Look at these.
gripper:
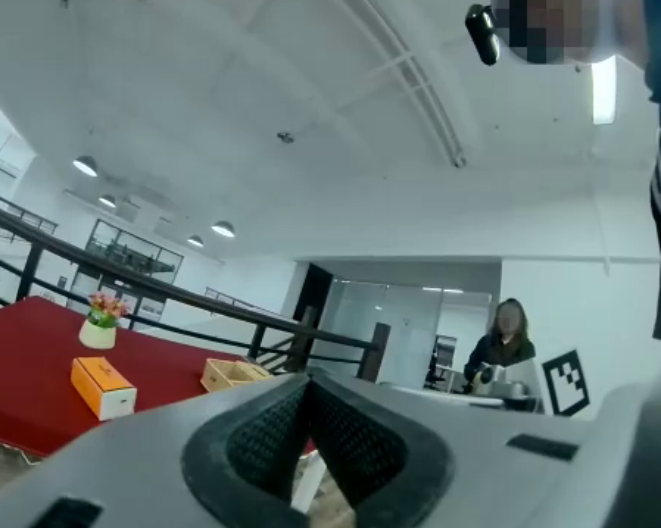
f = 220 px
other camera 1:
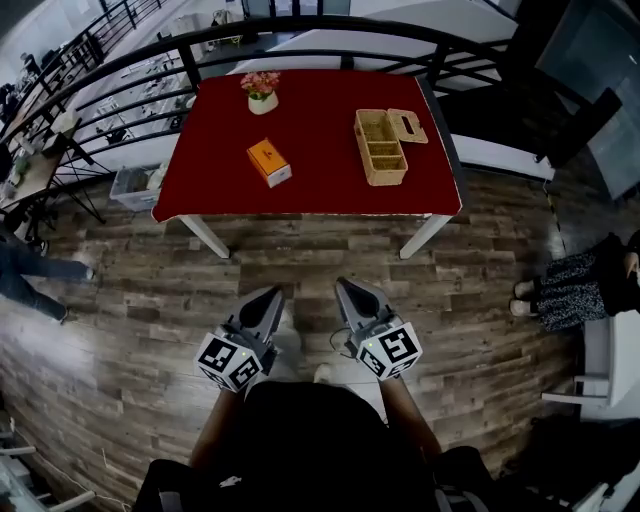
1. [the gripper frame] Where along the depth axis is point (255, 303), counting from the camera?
5.17 m
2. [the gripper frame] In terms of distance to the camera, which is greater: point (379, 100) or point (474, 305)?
point (474, 305)
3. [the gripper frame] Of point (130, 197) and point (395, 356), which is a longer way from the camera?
point (130, 197)
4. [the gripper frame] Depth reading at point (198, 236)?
6.43 m
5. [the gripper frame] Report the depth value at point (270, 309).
4.75 m
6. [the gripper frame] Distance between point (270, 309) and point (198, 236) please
3.92 m
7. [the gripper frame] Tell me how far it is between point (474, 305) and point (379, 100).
3.97 m
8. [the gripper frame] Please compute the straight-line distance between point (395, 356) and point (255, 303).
3.41 m
